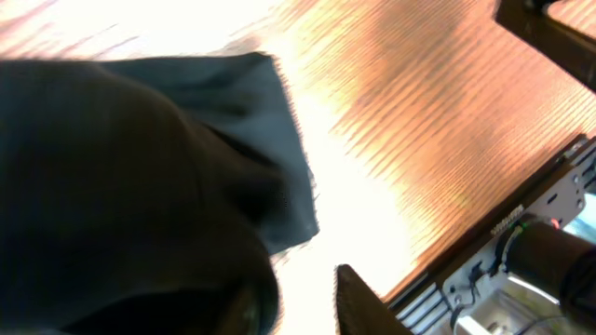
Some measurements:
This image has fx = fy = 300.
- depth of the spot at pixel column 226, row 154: 8 inches.
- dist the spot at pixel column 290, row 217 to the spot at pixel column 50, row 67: 7 inches.
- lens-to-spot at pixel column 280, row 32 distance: 8 inches.
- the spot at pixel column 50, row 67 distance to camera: 6 inches.
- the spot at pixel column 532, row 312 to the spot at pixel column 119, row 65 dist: 15 inches.
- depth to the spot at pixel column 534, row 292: 11 inches.
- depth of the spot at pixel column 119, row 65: 7 inches.
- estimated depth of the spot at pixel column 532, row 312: 11 inches.
